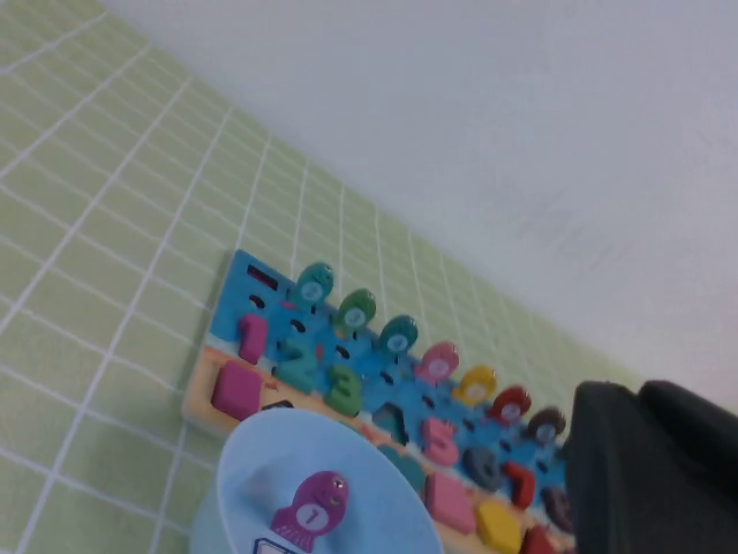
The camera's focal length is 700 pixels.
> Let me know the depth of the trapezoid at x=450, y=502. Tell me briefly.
Looks like 45.2 centimetres.
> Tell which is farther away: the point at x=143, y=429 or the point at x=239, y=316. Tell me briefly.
The point at x=239, y=316.
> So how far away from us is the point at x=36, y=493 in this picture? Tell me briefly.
It's 31.0 centimetres away.
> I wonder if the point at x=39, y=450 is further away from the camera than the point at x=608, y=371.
no
